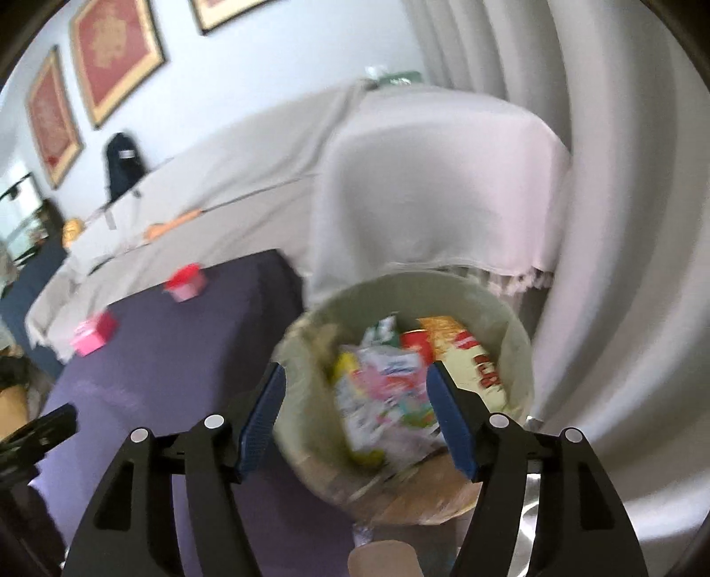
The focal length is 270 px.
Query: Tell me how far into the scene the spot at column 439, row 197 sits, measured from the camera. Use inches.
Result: 11.7 inches
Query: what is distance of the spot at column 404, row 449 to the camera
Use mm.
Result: 180 millimeters
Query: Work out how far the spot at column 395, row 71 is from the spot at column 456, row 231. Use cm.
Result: 92.0 centimeters
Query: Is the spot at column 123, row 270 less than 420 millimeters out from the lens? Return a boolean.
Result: false
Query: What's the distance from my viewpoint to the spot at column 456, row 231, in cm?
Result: 32.6 centimeters
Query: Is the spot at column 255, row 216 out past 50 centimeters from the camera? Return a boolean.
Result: true
